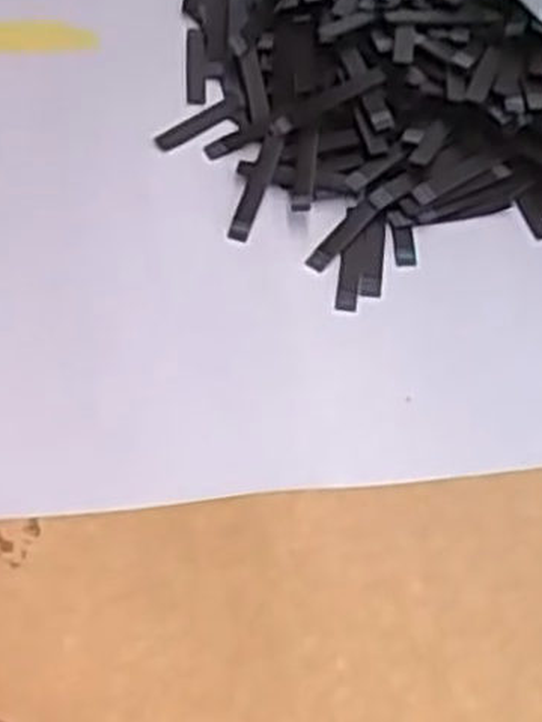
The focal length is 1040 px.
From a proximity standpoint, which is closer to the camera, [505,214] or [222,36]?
[505,214]

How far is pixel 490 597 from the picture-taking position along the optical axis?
379 millimetres

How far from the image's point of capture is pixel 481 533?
0.394m

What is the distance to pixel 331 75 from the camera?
518mm

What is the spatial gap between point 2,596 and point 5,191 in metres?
0.215

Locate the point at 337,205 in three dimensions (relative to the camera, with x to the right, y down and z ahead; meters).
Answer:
(0.031, -0.071, 0.490)

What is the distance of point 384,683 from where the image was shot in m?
0.357

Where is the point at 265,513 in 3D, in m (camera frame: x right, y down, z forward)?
(-0.002, 0.058, 0.393)

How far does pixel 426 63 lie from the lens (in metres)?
0.512

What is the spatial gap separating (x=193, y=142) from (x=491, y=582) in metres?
0.256

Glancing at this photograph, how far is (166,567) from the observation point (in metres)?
0.380

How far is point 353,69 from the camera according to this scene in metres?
0.516

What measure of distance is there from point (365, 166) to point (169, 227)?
0.095 m

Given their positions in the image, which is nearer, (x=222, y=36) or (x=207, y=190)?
(x=207, y=190)

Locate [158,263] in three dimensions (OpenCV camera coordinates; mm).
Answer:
(-50, -43, 485)

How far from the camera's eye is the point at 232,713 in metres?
0.351

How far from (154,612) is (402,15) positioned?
320 millimetres

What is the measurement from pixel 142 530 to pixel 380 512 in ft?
0.296

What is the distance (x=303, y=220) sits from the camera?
48.3 cm

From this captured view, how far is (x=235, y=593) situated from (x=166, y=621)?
0.027m
